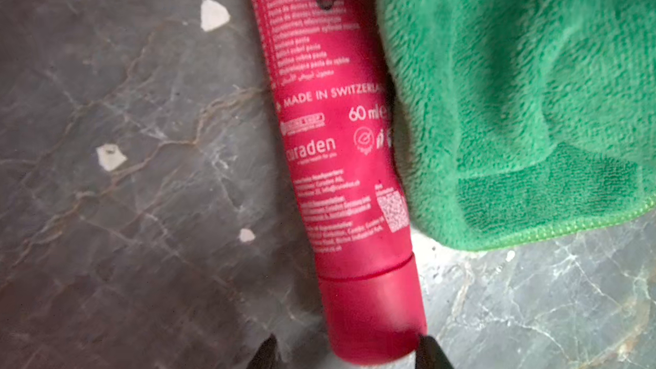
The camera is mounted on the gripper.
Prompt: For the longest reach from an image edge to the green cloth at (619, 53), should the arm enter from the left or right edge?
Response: left

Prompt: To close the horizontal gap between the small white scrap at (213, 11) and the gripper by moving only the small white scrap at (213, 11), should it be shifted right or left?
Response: right

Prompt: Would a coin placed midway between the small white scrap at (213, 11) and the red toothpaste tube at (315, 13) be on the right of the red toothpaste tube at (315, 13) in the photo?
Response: no

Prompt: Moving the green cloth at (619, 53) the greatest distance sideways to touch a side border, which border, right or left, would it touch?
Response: left

